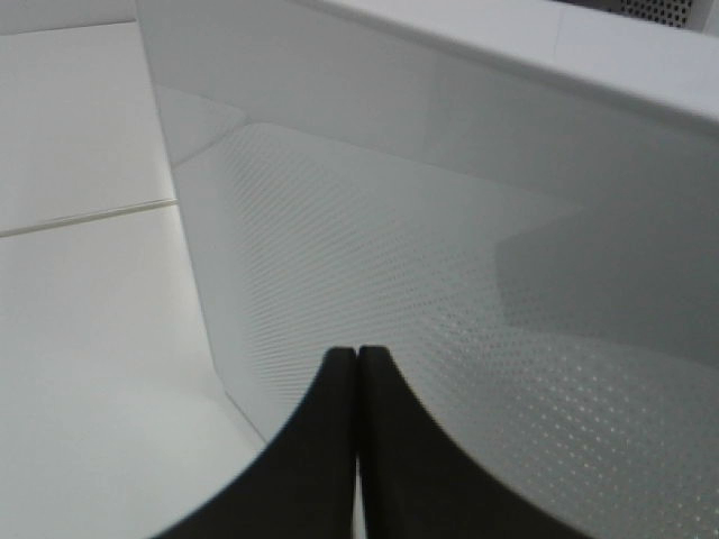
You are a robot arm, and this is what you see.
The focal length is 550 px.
Operator: Which object has the greater depth, the surface at column 90, row 28 or the surface at column 97, row 377? Reply in plain English.
Robot: Of the two, the surface at column 90, row 28 and the surface at column 97, row 377, the farther is the surface at column 90, row 28.
Operator: Which object has the greater depth, the surface at column 19, row 295 or the surface at column 298, row 446? Reply in plain English.
Robot: Of the two, the surface at column 19, row 295 and the surface at column 298, row 446, the farther is the surface at column 19, row 295.
Operator: Which object has the greater depth, the surface at column 37, row 422 or the surface at column 455, row 458? Reply in plain English.
Robot: Of the two, the surface at column 37, row 422 and the surface at column 455, row 458, the farther is the surface at column 37, row 422.
Operator: depth from camera for the surface at column 409, row 500
[cm] Reply in plain English.
Robot: The surface at column 409, row 500 has a depth from the camera of 6.5 cm.
Operator: need distance the surface at column 90, row 28 to the surface at column 97, row 377
[cm] Reply in plain English.
Robot: The surface at column 90, row 28 and the surface at column 97, row 377 sit about 79.3 cm from each other.
Operator: Length of the straight line joining the surface at column 37, row 422 and the surface at column 19, row 295? [cm] Reply in plain English.
Robot: Taking depth into account, the surface at column 37, row 422 and the surface at column 19, row 295 are 12.9 cm apart.
